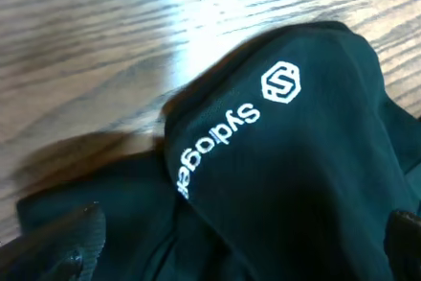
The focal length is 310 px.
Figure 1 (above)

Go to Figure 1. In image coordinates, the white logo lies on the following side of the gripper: right.
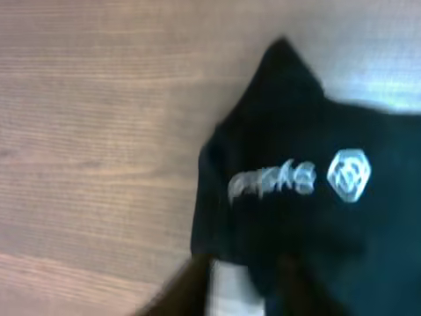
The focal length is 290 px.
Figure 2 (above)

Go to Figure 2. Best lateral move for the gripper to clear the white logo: left.
